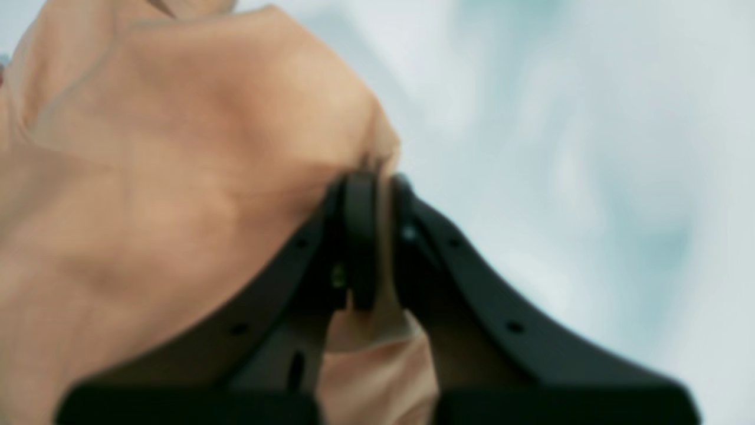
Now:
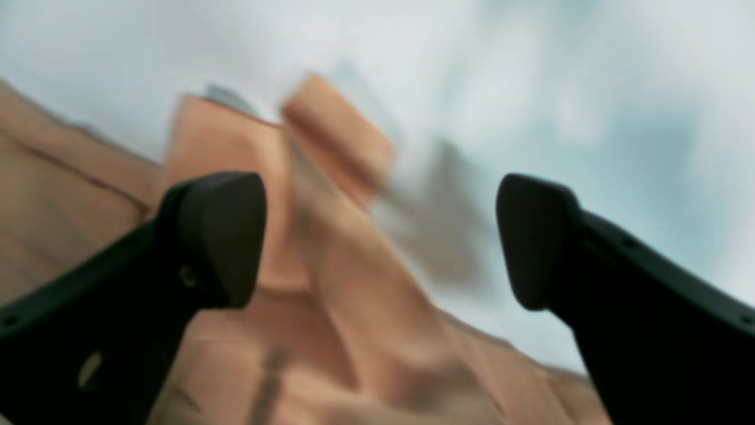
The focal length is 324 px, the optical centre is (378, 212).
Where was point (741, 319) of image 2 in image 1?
on the gripper
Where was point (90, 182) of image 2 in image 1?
out of view
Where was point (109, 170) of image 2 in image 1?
out of view
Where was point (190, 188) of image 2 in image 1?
on the gripper
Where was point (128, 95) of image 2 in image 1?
out of view
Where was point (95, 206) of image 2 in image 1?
out of view
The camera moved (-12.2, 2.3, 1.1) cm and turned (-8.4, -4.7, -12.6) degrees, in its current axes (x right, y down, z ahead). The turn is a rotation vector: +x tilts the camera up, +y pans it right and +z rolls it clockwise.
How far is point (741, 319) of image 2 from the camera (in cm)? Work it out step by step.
In image 1: it moves with the camera, so can't triangulate
Estimated depth ≈ 4.4 cm
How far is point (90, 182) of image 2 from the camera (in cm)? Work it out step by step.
In image 1: out of view, so can't triangulate
Estimated depth ≈ 18.3 cm
